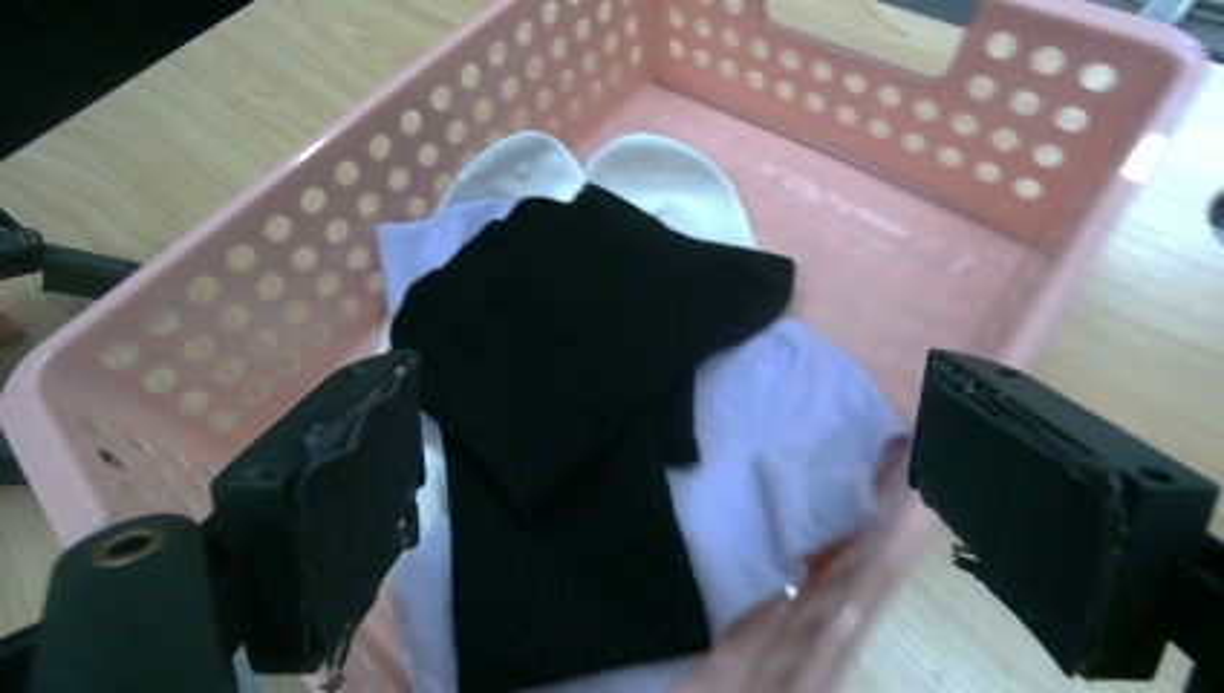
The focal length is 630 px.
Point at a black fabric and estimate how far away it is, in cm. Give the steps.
Pixel: (564, 324)
Edge pixels: (573, 204), (662, 657)
Size in pixels = sqrt((662 - 573)**2 + (657 - 204)**2) = 462 px
Physical size ~ 15.1 cm
Depth = focal length * physical size / size in pixels = 630 * 15.1 / 462 = 20.6 cm
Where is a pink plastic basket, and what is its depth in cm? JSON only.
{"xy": [936, 189], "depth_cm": 25.6}
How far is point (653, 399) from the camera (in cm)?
20.4
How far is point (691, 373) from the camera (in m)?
0.216
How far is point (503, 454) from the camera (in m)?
0.190
